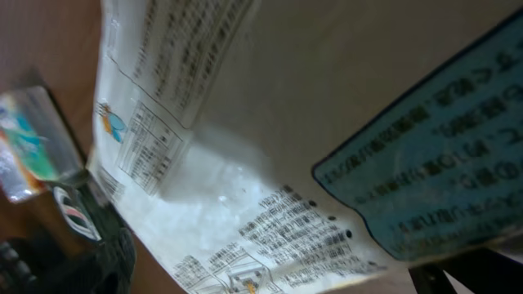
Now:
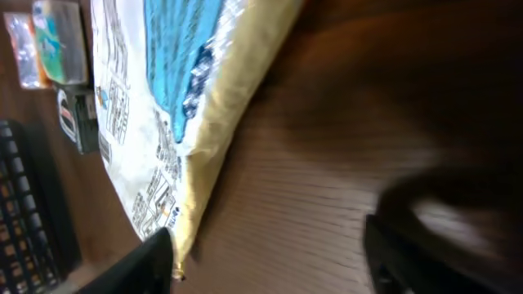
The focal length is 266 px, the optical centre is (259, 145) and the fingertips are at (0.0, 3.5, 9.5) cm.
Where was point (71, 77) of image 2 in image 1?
[64, 170]
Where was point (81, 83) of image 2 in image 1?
[78, 172]
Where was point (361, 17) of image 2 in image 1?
out of view
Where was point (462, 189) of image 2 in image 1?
out of view
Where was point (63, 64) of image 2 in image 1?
[50, 158]
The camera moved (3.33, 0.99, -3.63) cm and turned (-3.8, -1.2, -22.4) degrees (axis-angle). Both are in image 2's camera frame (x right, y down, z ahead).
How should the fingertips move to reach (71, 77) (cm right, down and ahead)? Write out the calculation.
Match in image 1: (64, 170)
Lens distortion: small
Corrected for the turn = (64, 170) rotated by (3.8, 1.2, 22.4) degrees = (80, 78)
Parallax in x = 80 - 71 = 9 px, too small to triangulate
Depth ≈ 25.0 cm
Right of the camera ≈ -17.9 cm
Down from the camera ≈ -6.5 cm
From the fingertips = (right, down, depth) - fingertips = (-17.9, -6.5, 25.0) - (0.0, 3.5, 9.5) = (-17.9, -10.0, 15.5) cm
Between the fingers? no
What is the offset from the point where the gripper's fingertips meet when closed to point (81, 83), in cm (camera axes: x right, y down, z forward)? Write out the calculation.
Match in image 1: (78, 172)
Lens distortion: small
Corrected for the turn = (78, 172) rotated by (3.8, 1.2, 22.4) degrees = (92, 85)
Parallax in x = 92 - 81 = 11 px
Pixels from centre = 92 - 259 = -167 px
Depth = (focal length · move right - pixels from centre · move ahead) / parallax = (266 · 3.33 - (-167) · (-3.63)) / 11 = (885.78 - 606.21) / 11 = 279.57 / 11 = 25.4 cm
Right of the camera ≈ -17.2 cm
Down from the camera ≈ -6.0 cm
From the fingertips = (right, down, depth) - fingertips = (-17.2, -6.0, 25.4) - (0.0, 3.5, 9.5) = (-17.2, -9.5, 15.9) cm
Between the fingers? no
